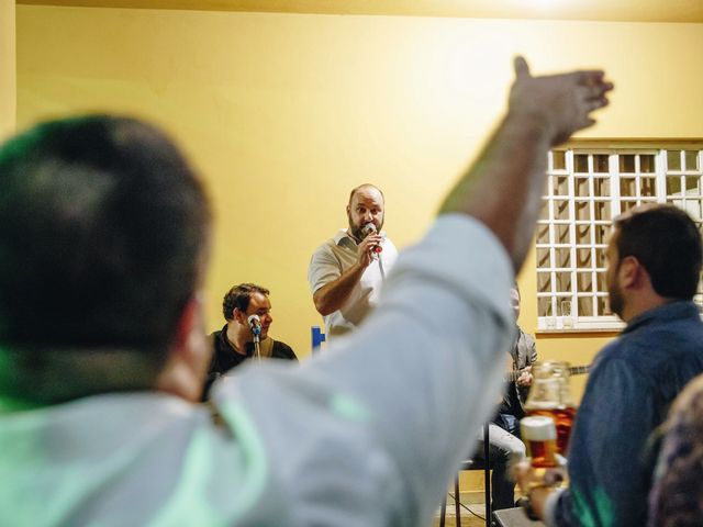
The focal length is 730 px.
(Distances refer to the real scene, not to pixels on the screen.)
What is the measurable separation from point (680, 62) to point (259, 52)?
10.3 feet

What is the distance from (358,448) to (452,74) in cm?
516

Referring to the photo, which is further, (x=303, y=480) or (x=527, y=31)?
(x=527, y=31)

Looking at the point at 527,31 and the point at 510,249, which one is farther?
the point at 527,31

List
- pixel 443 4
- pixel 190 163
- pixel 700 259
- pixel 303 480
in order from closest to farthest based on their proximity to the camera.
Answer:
1. pixel 303 480
2. pixel 190 163
3. pixel 700 259
4. pixel 443 4

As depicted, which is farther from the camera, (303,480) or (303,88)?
(303,88)

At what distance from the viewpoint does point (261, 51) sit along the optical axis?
517 cm

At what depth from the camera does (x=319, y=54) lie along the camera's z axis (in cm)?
519

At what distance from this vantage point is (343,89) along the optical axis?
5188 mm

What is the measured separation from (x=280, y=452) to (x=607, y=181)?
5672mm

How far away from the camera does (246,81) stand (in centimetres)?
514

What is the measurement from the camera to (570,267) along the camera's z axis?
5.57 meters

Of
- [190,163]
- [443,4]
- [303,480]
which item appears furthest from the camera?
[443,4]

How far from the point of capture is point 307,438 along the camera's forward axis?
0.39 meters

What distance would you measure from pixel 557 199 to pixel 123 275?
5394 mm

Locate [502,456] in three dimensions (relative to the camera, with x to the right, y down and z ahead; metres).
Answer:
(0.81, 1.03, 3.89)

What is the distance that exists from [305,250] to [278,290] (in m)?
0.34

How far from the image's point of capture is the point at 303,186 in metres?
5.14

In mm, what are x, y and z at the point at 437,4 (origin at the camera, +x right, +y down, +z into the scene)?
(610, -1831, 5152)

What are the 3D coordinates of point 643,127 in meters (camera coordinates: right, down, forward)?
(2.16, -1.01, 5.39)

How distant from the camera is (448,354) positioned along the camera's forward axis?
0.43 meters

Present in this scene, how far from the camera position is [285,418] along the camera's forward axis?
40cm

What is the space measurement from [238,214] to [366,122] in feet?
3.67
